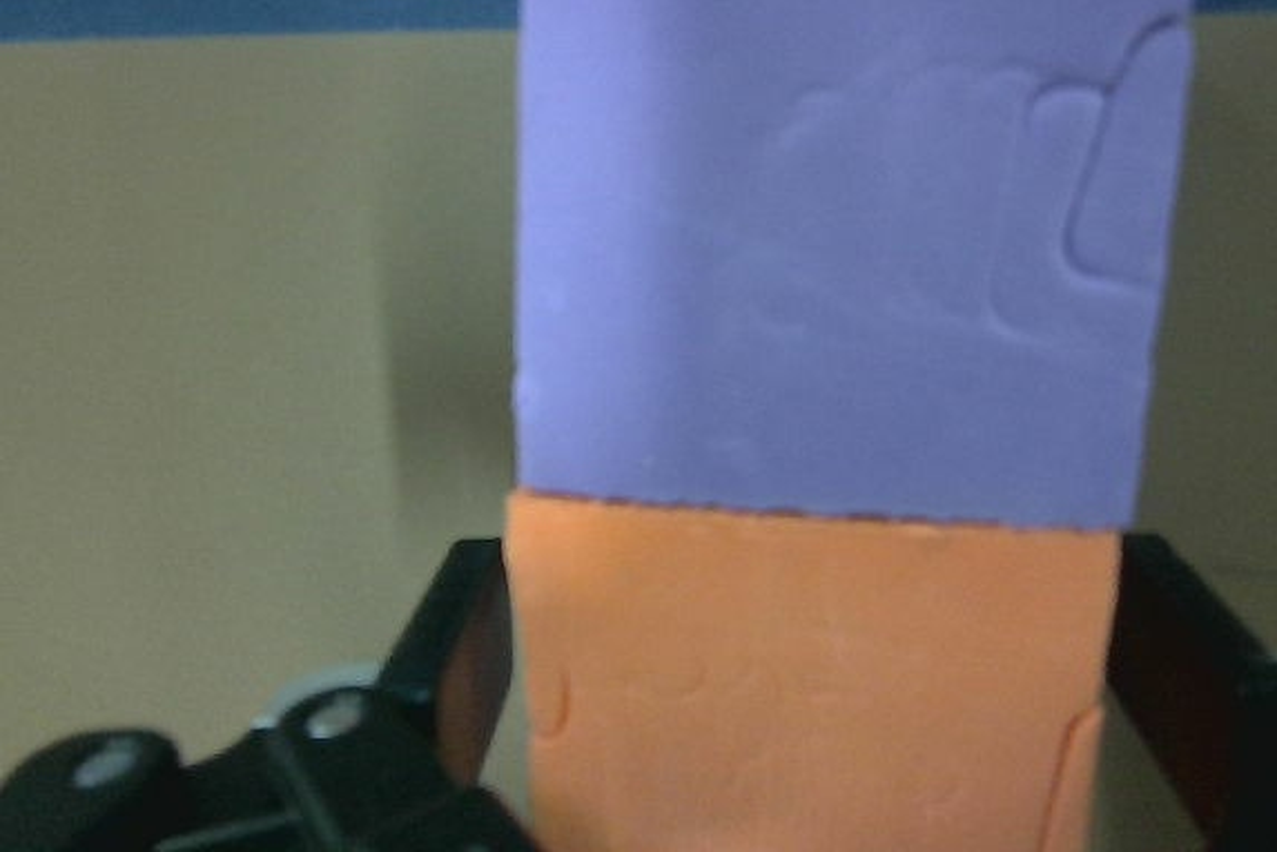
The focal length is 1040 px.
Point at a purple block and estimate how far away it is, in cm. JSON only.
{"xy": [854, 81], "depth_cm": 8.8}
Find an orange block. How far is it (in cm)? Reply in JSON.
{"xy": [761, 683], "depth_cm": 9.8}
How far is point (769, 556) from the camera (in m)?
0.096
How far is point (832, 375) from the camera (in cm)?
9.2
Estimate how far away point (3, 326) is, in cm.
16.7
